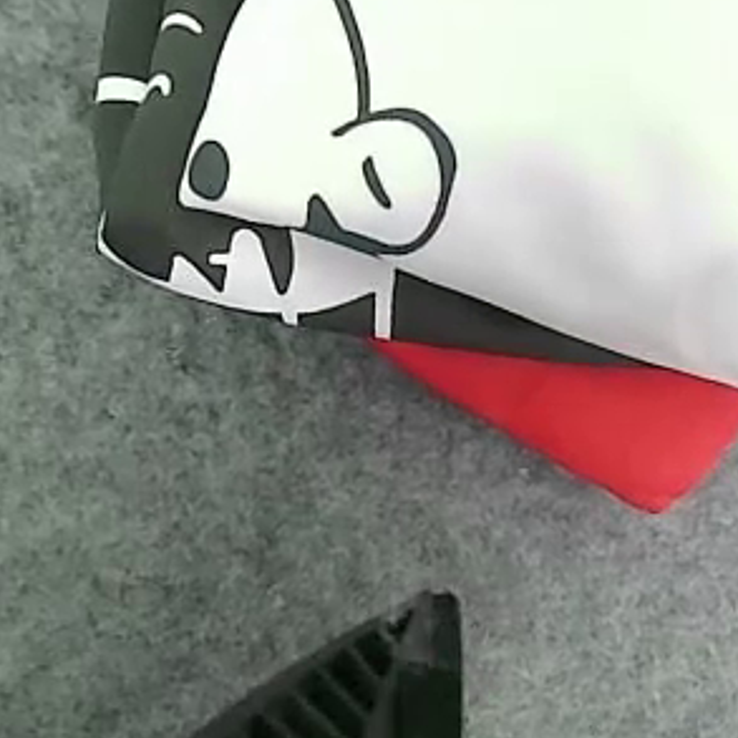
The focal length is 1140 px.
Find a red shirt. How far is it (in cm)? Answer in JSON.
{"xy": [573, 414], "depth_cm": 25.6}
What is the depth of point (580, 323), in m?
0.217
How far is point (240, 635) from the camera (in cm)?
26.2
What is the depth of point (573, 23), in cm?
21.7
